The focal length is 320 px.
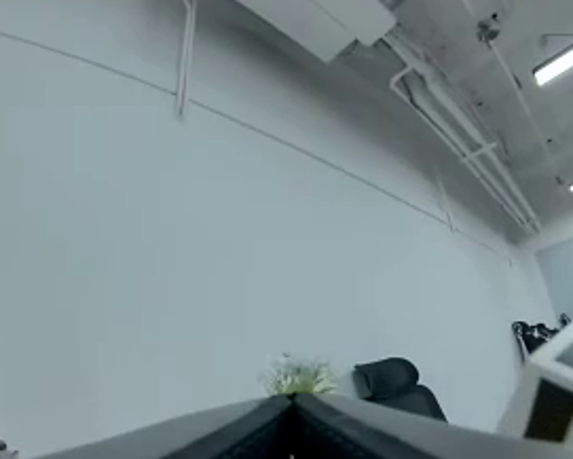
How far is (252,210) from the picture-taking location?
1171mm

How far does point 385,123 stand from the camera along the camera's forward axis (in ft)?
8.555

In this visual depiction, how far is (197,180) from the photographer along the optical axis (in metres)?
1.059

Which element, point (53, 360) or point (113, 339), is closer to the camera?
point (53, 360)

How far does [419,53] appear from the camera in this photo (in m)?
2.054

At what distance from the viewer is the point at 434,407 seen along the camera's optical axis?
1.206m

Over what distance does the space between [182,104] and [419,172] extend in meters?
2.187

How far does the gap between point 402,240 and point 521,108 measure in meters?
2.978

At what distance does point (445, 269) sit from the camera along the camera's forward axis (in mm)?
2176

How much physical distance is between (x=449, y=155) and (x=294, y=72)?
2.533 m

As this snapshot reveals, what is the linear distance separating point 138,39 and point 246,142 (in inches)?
25.15

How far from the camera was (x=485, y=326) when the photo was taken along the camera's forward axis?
235.0cm

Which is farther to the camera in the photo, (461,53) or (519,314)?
(519,314)

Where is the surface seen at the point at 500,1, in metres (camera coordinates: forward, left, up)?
(2.104, -1.807, 1.949)

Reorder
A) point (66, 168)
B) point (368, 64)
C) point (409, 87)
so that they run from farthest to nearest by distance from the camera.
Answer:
point (368, 64) > point (409, 87) > point (66, 168)

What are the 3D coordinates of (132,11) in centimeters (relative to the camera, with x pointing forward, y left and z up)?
(119.2, 68.1, 98.2)

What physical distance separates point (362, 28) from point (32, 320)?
2.015 m

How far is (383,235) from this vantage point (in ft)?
5.764

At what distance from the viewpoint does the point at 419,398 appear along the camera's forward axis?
1.196 metres

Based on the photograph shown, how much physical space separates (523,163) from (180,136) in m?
5.116

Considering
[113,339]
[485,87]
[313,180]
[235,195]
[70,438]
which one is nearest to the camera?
[70,438]

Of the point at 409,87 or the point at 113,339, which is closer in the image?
the point at 113,339

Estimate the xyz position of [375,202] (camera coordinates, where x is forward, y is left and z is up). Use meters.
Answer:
(1.866, -0.529, 0.166)
